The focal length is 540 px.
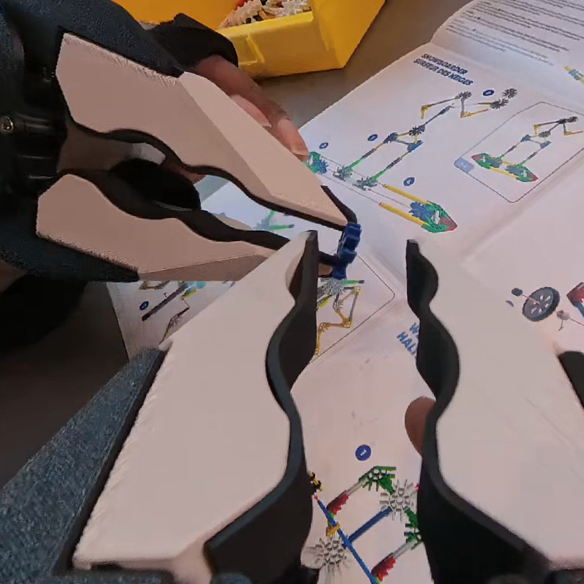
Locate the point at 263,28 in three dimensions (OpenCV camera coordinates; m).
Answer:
(-0.016, -0.196, 0.407)

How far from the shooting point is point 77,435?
8.4 centimetres

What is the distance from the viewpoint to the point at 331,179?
1.123ft

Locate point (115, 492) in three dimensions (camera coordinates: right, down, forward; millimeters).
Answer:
(-22, 26, 74)

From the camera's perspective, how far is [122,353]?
0.334m

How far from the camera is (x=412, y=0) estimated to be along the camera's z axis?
441mm

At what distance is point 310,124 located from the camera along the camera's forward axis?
1.286ft

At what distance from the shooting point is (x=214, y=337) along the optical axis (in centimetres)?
10.1

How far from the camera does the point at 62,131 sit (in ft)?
0.642

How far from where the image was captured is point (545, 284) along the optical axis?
0.224m

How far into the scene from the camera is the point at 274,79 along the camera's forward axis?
0.465 m
